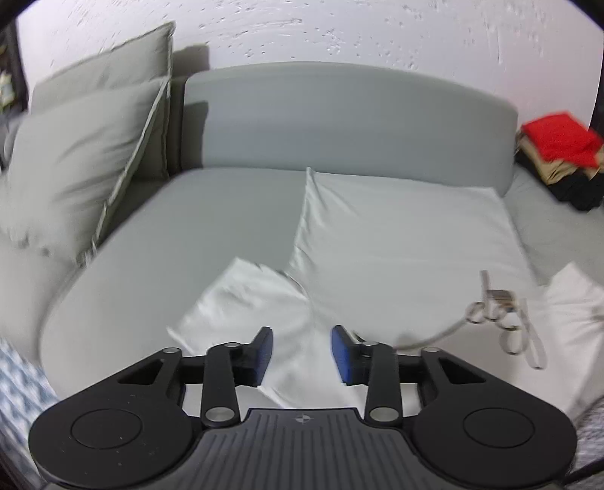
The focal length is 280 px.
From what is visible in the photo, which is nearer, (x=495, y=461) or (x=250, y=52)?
(x=495, y=461)

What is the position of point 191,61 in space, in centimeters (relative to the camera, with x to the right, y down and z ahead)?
(-34.5, -62.0, 62.0)

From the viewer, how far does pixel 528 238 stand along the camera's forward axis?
1.419 feet

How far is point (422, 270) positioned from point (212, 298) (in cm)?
29.7

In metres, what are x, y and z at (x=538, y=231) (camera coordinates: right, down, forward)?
(0.469, -0.073, 0.419)

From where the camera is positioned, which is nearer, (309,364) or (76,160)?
(309,364)

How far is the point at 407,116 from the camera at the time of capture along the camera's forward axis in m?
0.530

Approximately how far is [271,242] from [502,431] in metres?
0.411

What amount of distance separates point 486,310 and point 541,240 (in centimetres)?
25.6

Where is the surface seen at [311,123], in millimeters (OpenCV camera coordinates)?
(12, -328, 581)

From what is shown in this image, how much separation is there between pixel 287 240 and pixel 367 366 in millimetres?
354

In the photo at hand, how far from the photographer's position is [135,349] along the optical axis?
11.71 inches

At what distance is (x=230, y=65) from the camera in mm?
626

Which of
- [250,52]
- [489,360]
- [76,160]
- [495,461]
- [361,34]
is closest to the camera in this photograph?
[495,461]

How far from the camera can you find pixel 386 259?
40.3cm

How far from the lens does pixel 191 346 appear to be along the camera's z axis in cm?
30.3

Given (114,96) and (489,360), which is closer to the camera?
(489,360)

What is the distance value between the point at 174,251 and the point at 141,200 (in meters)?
0.253

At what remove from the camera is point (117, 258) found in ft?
1.375

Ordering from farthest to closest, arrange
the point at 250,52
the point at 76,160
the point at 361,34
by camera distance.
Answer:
the point at 250,52 → the point at 361,34 → the point at 76,160

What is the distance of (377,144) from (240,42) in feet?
1.594

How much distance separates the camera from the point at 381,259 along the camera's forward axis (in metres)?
0.405

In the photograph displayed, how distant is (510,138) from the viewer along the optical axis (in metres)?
0.486
